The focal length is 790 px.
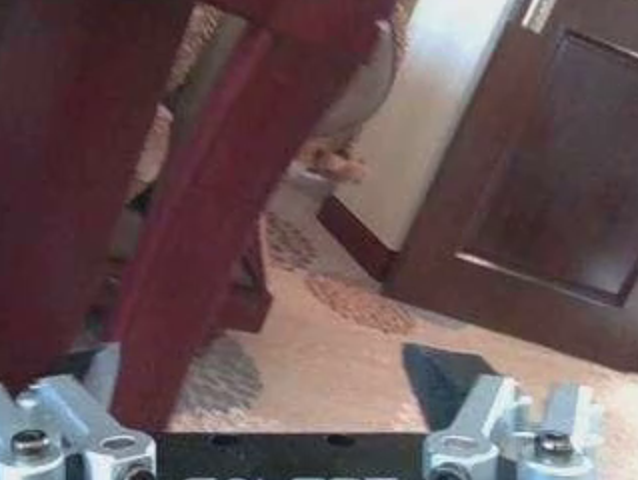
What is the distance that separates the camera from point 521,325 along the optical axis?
2.10 metres

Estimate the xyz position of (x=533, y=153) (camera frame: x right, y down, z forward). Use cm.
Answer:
(50.7, -21.1, 193.5)

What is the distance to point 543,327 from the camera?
212.3 centimetres

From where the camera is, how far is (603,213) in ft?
6.70

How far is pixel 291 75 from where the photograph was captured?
0.46m

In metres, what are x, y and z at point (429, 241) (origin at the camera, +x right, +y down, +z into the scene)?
(0.265, 0.000, 1.978)

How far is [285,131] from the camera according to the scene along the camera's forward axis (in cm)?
48.7

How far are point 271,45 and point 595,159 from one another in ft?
5.51

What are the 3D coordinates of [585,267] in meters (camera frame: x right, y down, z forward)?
(0.671, 0.065, 2.095)

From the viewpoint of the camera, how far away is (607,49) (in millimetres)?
1856

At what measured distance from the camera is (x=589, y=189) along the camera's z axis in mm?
2008

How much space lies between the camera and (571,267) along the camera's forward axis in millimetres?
2088

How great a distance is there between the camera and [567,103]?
1.89 metres
